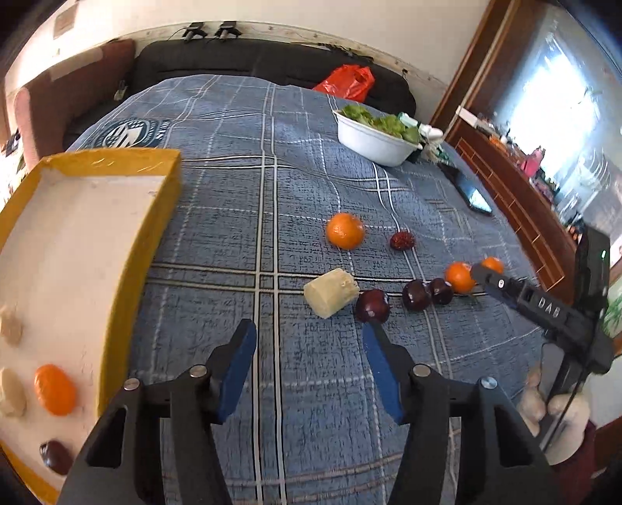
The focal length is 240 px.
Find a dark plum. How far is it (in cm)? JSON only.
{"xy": [372, 304], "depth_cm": 17.6}
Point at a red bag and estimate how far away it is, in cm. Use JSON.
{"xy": [348, 81], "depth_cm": 82.3}
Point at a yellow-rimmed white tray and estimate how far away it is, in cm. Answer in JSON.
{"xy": [119, 197], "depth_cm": 18.5}
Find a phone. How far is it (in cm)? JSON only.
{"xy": [467, 190], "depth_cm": 39.8}
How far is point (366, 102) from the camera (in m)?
1.209
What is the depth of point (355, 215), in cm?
25.9
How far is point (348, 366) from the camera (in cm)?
16.1
